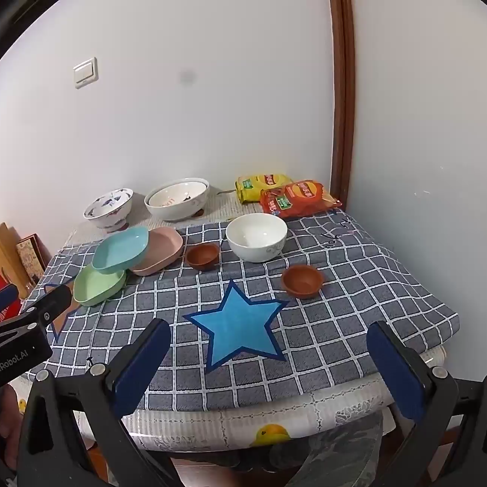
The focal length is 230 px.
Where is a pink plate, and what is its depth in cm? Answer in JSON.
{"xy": [165, 244], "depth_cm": 51.3}
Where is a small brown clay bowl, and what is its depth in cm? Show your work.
Pixel: (302, 281)
Edge pixels: (283, 272), (319, 289)
Span in the image = √((319 - 283)² + (289 - 272)²) = 40 px
Actual span ≈ 6.9 cm
Distance from the camera = focal length × actual span / span in the image = 230 × 6.9 / 40 = 39.7 cm
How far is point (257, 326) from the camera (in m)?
0.348
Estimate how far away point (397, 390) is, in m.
0.071
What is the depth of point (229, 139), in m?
0.652
